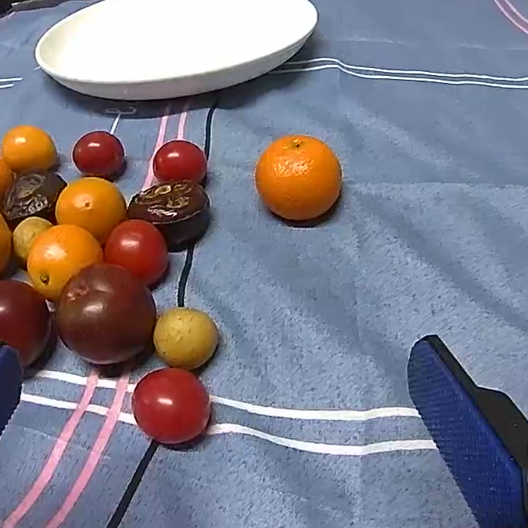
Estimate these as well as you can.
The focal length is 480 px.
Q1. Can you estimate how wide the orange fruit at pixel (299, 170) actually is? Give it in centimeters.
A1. 4.4 cm

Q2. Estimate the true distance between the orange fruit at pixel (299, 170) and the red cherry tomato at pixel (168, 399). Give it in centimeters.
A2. 12.8 cm

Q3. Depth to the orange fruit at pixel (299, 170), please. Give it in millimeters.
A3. 234 mm

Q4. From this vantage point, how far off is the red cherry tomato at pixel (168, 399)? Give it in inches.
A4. 6.1 in

